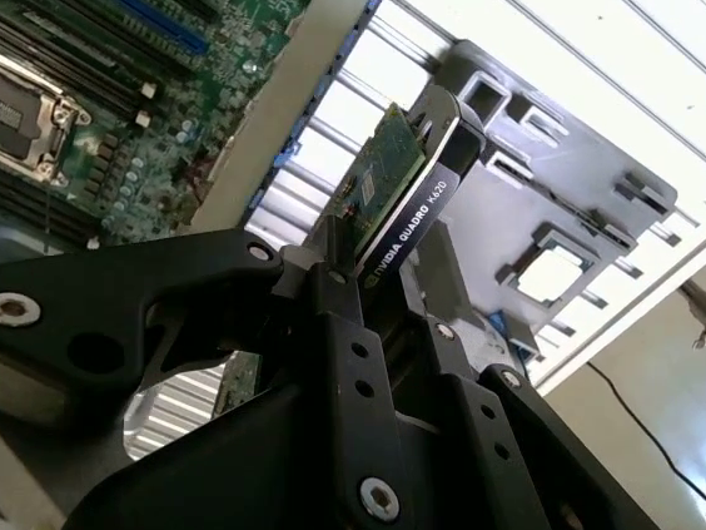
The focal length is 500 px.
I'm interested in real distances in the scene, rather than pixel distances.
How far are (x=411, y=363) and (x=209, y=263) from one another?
0.051 m

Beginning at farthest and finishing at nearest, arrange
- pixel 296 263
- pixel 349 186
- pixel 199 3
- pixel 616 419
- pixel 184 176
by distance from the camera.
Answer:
pixel 616 419 → pixel 184 176 → pixel 199 3 → pixel 349 186 → pixel 296 263

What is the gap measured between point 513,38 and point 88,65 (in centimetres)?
28.1

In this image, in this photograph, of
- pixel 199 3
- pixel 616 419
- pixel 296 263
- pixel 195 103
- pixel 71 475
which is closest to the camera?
pixel 71 475

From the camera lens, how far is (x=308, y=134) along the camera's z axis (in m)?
0.366

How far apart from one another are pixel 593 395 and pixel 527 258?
1664 mm

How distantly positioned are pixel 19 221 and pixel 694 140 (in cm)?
51.8

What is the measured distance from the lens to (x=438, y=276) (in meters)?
0.337

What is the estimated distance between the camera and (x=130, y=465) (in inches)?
2.39

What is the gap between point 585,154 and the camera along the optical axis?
14.43 inches

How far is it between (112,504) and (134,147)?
343mm

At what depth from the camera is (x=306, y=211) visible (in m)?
0.400

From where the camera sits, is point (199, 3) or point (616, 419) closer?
point (199, 3)

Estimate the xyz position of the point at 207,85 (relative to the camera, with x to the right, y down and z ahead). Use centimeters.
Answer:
(-9.7, -11.9, 33.0)

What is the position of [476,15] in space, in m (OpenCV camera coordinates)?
(0.080, -0.162, 0.326)

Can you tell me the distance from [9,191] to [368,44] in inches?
11.37

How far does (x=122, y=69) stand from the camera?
1.054 ft

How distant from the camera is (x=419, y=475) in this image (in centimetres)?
7.8

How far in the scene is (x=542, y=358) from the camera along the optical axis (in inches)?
18.94

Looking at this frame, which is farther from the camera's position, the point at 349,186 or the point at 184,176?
the point at 184,176

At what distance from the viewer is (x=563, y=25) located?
32.9 centimetres

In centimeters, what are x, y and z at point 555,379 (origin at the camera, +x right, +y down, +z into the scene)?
(20.3, 11.4, 49.7)

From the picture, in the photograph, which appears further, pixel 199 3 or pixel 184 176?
pixel 184 176
